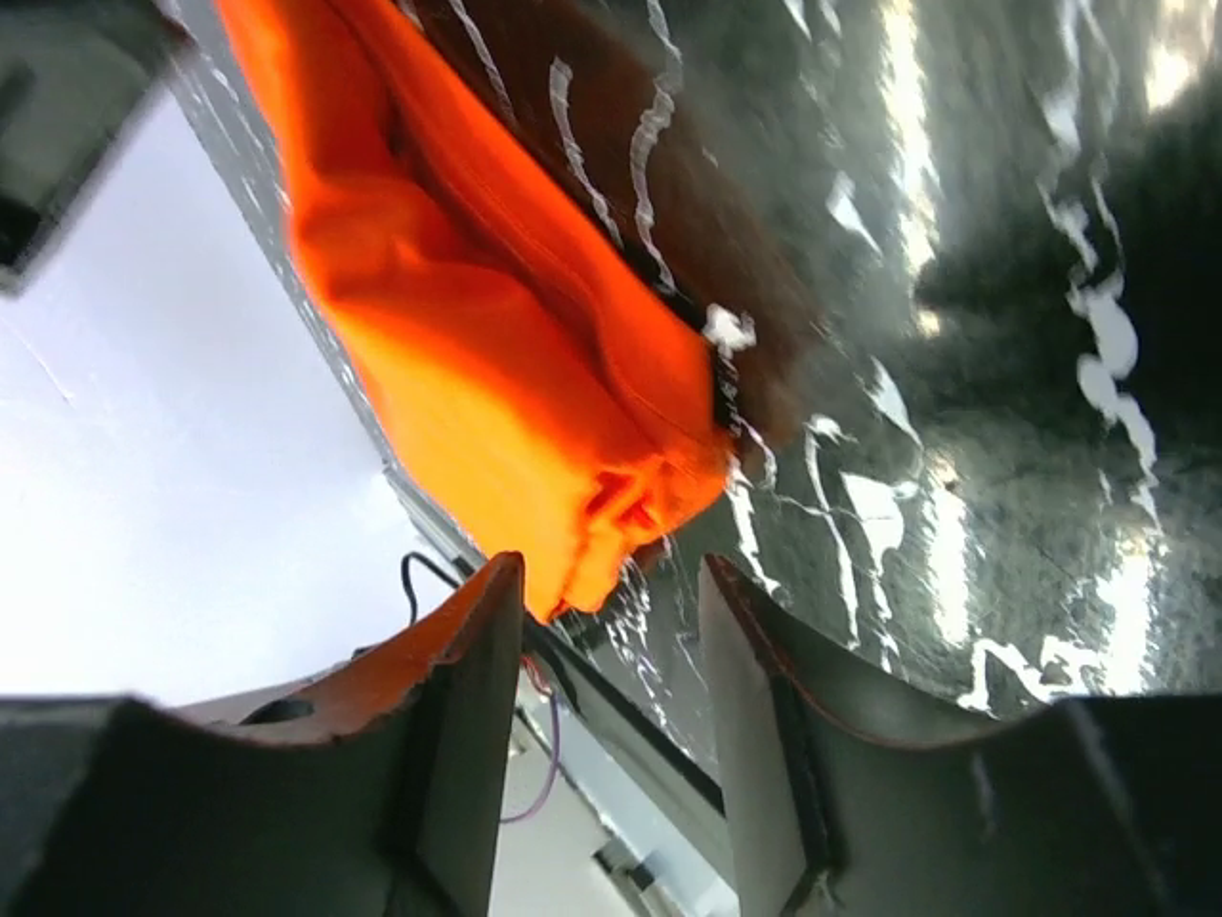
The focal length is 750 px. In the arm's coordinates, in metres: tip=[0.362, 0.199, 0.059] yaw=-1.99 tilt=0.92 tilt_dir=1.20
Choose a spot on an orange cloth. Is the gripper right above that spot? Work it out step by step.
Orange cloth: at (541, 392)
Where the gripper would land: (783, 447)
Error right in the image ≈ -0.044 m
Error up in the image ≈ 0.005 m
Image right, in the arm's axes = (cos(yaw), sin(yaw)) = (cos(-1.99), sin(-1.99)) = (-0.407, -0.913)
Image up, in the arm's axes = (-sin(yaw), cos(yaw)) = (0.913, -0.407)
Move = error right * image right + error up * image up = -0.044 * (-0.407, -0.913) + 0.005 * (0.913, -0.407) = (0.022, 0.038) m
New position = tip + move = (0.362, 0.199) + (0.022, 0.038) = (0.384, 0.237) m
Length of the move = sqrt(0.022^2 + 0.038^2) = 0.044 m
Lined up (within 0.02 m)? 0.044 >= 0.02, so no
